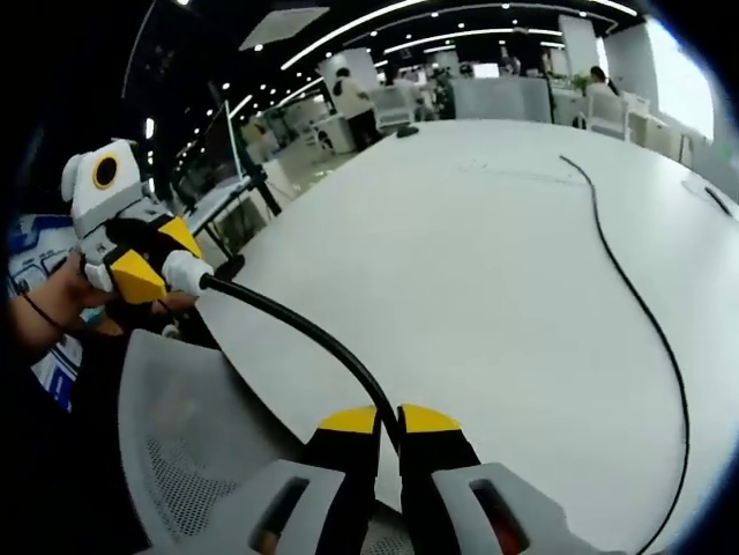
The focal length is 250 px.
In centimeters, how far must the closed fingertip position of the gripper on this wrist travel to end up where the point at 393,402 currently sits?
9.7

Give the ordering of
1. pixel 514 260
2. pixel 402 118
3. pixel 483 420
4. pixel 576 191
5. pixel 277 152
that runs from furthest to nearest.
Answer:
pixel 277 152, pixel 402 118, pixel 576 191, pixel 514 260, pixel 483 420

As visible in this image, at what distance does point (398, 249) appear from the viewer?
360 millimetres

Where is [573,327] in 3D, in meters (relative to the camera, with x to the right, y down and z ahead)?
(0.197, 0.041, 0.190)

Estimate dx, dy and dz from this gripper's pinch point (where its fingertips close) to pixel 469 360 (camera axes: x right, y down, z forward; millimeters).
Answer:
(81, 8, 89)

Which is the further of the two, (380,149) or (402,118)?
(402,118)

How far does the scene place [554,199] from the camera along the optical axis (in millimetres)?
329

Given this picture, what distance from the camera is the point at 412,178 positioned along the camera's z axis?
1.722 feet

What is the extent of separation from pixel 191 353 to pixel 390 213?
426 millimetres

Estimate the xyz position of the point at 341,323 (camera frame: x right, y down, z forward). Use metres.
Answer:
(-0.048, 0.044, 0.298)

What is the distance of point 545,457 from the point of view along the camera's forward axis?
12.6cm

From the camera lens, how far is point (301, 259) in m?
0.43

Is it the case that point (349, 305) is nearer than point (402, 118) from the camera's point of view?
Yes

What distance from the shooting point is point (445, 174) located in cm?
49.7

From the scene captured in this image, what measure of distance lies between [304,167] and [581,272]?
4.85m

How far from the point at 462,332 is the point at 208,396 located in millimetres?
326

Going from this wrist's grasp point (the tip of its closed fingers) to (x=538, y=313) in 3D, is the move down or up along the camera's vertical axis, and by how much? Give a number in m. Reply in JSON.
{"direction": "up", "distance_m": 0.034}

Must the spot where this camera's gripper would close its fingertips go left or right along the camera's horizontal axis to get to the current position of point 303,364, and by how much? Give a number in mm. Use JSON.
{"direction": "left", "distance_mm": 96}

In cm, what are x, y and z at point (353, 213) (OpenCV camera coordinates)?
(-5.4, -15.3, 49.0)

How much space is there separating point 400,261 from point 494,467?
305mm

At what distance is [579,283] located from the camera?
217 millimetres

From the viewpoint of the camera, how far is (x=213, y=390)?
0.26 metres

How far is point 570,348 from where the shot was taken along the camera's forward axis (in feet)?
0.58

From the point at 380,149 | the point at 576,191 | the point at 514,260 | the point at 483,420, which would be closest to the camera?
the point at 483,420

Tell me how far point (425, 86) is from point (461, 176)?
3536 mm

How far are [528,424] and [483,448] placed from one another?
43 millimetres

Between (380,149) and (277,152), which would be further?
(277,152)
